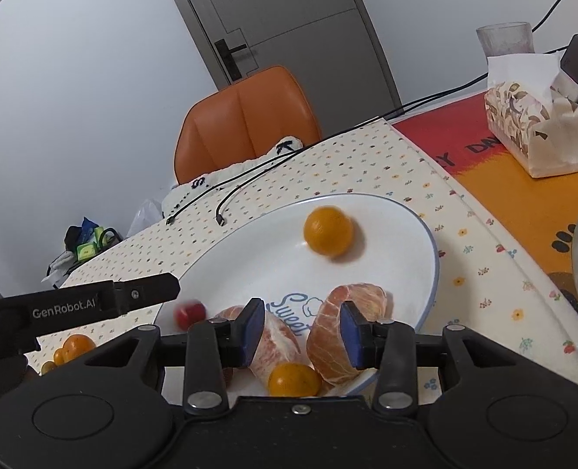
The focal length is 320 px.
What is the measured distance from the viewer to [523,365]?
5.9 centimetres

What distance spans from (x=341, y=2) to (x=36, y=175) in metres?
2.114

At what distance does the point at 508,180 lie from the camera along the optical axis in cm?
24.6

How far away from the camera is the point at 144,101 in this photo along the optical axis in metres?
1.536

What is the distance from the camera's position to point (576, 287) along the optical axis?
94 mm

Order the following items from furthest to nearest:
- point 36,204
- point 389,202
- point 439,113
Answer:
point 36,204, point 439,113, point 389,202

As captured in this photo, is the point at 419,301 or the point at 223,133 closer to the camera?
the point at 419,301

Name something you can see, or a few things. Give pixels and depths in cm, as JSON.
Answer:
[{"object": "blurred red cherry tomato", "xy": [189, 312], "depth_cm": 23.9}, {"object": "white plate", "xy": [401, 220], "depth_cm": 20.9}, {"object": "tissue box", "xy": [540, 133], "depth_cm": 20.1}]

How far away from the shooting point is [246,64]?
4.873 feet

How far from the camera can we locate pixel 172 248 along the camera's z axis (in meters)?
0.440

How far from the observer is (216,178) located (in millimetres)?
854

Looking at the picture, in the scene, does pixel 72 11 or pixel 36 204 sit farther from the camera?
pixel 36 204

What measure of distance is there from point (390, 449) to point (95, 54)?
78.78 inches

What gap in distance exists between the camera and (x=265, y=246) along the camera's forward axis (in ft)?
0.934

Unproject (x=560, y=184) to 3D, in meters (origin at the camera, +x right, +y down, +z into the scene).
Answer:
(0.233, -0.042, 0.204)

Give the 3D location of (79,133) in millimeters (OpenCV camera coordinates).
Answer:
(-1247, -591, 1565)

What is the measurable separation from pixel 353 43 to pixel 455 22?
788 mm

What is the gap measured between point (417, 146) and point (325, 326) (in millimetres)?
284
